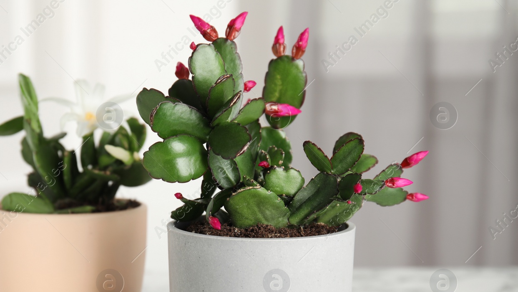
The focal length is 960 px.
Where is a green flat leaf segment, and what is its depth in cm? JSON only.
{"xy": [176, 159], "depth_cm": 64.3}
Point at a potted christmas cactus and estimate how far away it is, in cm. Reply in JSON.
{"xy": [256, 229], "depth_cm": 66.7}
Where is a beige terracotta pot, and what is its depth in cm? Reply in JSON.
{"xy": [67, 278], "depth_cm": 76.9}
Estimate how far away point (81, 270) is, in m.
0.769
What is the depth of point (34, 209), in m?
0.769
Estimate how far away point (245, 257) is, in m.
0.646
